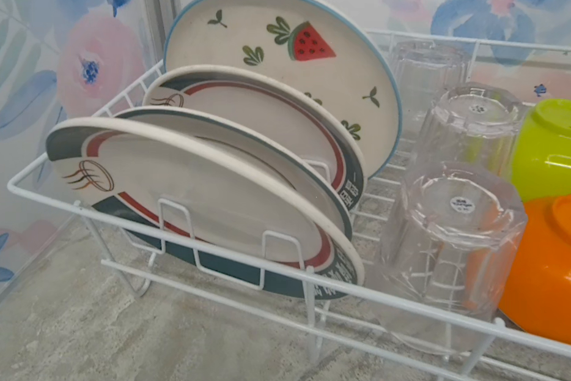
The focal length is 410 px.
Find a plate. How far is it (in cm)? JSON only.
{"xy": [264, 29], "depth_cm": 29.8}
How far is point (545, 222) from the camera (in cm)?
27.5
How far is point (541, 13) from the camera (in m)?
0.411
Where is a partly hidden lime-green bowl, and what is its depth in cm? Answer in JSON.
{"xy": [566, 159], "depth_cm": 34.2}
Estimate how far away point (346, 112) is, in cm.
32.4
